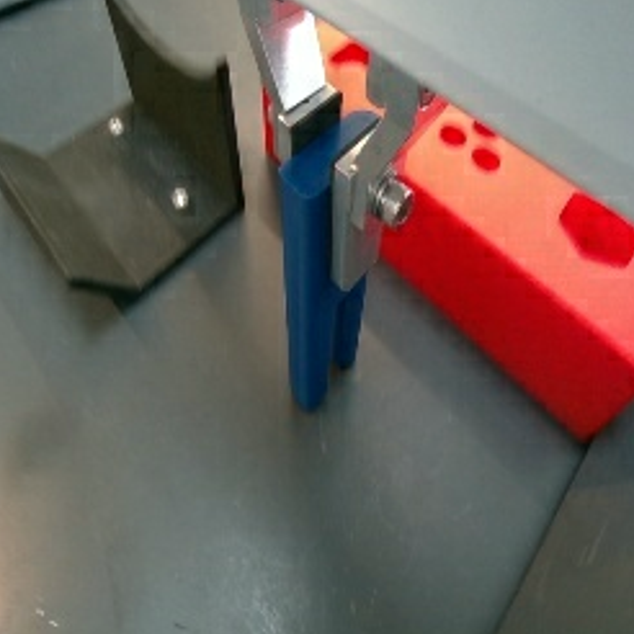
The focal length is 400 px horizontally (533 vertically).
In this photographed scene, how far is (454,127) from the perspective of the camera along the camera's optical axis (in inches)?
8.64

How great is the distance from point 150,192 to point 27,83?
0.519 ft

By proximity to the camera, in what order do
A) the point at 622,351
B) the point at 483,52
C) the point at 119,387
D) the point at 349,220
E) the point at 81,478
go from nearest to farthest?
the point at 483,52 → the point at 349,220 → the point at 622,351 → the point at 81,478 → the point at 119,387

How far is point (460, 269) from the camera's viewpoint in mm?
202

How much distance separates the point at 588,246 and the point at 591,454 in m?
0.08

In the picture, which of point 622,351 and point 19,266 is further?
point 19,266

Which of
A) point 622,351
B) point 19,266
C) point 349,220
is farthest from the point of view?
point 19,266

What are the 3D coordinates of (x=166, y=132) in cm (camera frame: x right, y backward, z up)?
(-10.3, -27.3, 9.5)

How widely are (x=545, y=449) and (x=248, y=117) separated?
0.25 metres

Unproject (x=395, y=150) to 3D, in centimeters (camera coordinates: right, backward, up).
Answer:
(2.1, -10.6, 3.3)

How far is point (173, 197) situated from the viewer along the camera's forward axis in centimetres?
24.3

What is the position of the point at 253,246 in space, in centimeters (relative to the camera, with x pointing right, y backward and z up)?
(-3.8, -24.4, 3.2)

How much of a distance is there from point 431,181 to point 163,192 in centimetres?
16.3

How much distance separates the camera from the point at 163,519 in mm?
175

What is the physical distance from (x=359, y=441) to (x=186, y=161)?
17.7cm

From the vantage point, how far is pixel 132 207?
24.6cm

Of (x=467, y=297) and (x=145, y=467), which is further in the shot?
(x=467, y=297)

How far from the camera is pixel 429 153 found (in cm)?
20.8

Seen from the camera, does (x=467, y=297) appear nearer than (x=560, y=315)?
No

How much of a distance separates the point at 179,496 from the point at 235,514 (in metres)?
0.03

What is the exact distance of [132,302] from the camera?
0.22 m

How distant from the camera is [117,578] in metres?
0.16

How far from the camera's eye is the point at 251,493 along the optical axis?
0.593 feet
